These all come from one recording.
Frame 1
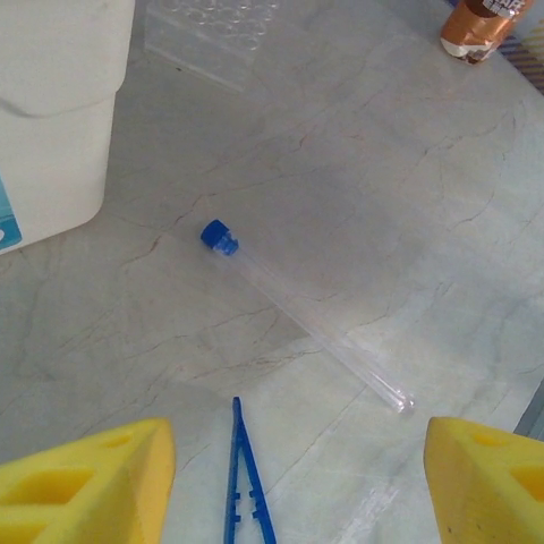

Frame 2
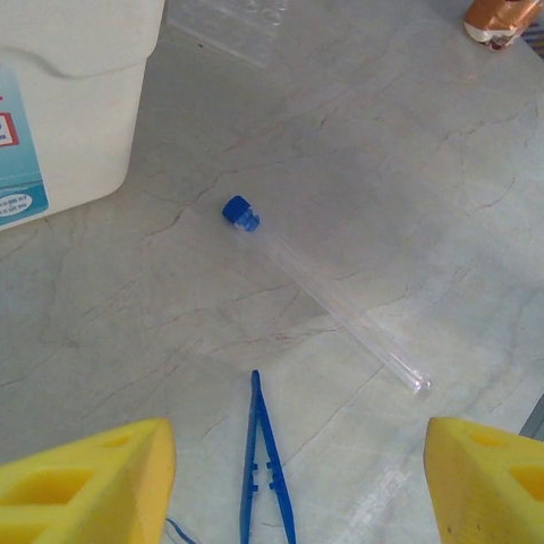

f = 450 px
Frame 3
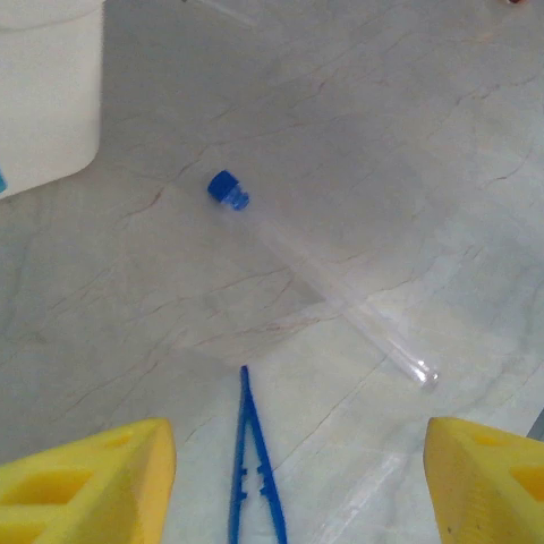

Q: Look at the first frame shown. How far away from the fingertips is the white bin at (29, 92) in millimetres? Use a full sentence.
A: The Euclidean distance from the gripper fingertips to the white bin at (29, 92) is 133 mm.
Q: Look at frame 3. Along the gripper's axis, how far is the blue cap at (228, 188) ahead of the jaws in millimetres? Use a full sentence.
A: Counting only the direction the gripper points, the blue cap at (228, 188) is ahead of the jaw tips by 162 mm.
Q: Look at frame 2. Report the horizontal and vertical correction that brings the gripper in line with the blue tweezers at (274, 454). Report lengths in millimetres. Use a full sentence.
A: The in-plane displacement between the gripper axis and the blue tweezers at (274, 454) amounts to 12 mm left and 105 mm down.
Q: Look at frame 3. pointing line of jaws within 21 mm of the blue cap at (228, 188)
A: No
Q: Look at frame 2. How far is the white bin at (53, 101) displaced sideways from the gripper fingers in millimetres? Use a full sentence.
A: The TCP must translate sideways to align with the white bin at (53, 101), by 87 mm left.
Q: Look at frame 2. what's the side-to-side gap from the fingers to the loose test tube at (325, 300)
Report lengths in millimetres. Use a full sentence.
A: Lining my fingers up with the loose test tube at (325, 300) takes a sideways move of 18 mm right.
